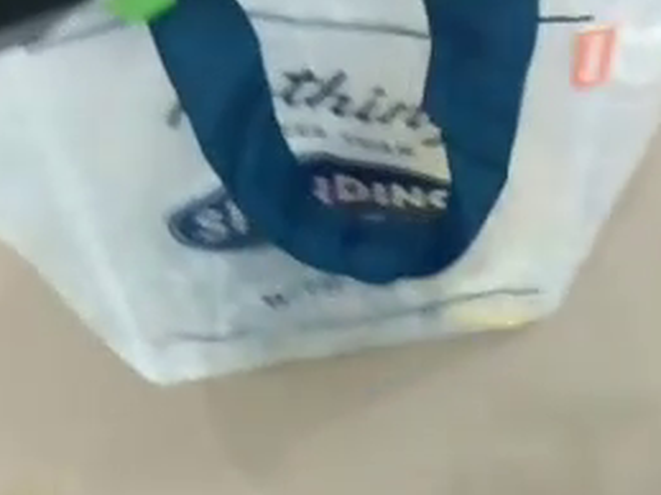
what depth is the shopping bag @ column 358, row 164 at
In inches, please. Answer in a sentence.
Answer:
Looking through the camera, the shopping bag @ column 358, row 164 is about 13.9 in away.
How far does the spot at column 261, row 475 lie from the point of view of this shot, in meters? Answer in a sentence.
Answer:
The z-distance from the camera to the spot at column 261, row 475 is 0.531 m.
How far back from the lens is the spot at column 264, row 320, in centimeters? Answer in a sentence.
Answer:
The depth of the spot at column 264, row 320 is 49.4 cm.
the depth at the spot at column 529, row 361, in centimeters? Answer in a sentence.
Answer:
In camera coordinates, the spot at column 529, row 361 has a depth of 52.4 cm.
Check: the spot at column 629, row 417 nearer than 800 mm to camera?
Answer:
Yep.
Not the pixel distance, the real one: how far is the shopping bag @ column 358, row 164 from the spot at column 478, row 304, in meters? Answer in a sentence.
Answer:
Measured point to point, the shopping bag @ column 358, row 164 and the spot at column 478, row 304 are 0.176 m apart.
